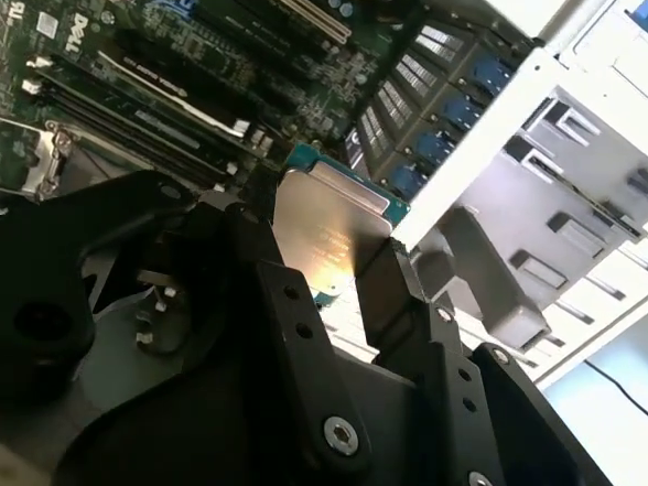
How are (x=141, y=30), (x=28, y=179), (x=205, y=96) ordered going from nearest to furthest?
1. (x=205, y=96)
2. (x=141, y=30)
3. (x=28, y=179)

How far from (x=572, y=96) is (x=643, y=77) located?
2.15 inches

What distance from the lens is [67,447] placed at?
0.055 m

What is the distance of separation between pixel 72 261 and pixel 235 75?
0.867ft

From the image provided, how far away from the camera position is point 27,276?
2.55 inches

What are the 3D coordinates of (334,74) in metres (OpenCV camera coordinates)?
(0.007, -0.119, 0.307)

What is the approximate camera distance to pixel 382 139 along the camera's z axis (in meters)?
0.250

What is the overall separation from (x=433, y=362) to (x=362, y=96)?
258mm

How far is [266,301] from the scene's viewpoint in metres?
0.081

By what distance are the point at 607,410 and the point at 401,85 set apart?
0.544 metres

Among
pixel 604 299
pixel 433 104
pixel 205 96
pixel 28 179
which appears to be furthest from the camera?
pixel 604 299

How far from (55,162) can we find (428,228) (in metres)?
0.289

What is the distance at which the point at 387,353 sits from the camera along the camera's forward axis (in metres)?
0.121

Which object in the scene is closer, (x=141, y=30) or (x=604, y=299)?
(x=141, y=30)

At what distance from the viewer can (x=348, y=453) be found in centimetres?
6.0

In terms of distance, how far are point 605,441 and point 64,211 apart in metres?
0.746

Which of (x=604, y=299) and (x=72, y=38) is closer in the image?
(x=72, y=38)

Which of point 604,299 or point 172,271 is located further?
point 604,299

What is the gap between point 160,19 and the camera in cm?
28.5

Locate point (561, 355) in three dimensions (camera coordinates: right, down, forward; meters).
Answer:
(0.270, 0.128, 0.500)

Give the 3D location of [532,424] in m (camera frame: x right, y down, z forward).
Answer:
(0.046, 0.040, 0.096)

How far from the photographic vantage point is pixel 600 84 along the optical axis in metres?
0.344

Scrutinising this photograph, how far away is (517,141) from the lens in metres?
0.352
